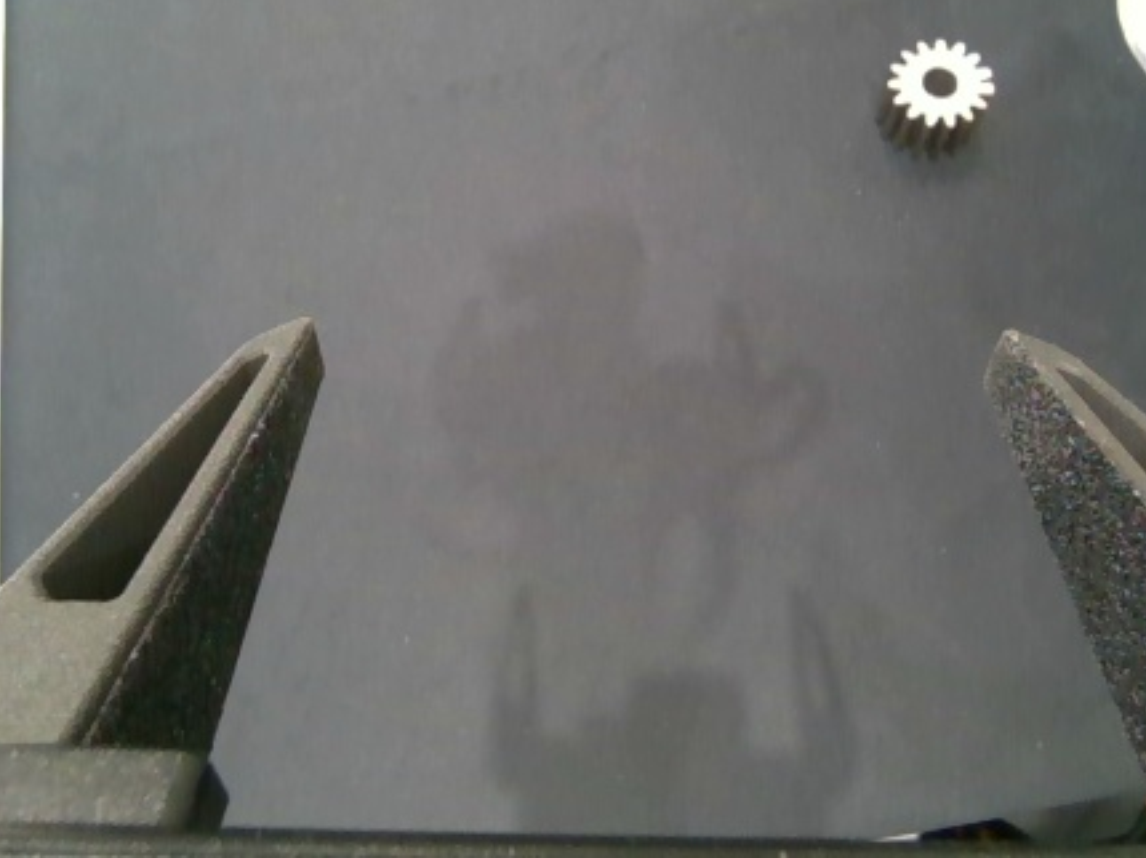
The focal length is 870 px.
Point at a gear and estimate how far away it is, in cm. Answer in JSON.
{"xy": [942, 81], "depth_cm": 37.1}
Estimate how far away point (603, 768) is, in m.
0.328
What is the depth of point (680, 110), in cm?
40.4
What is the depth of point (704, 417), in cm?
36.3
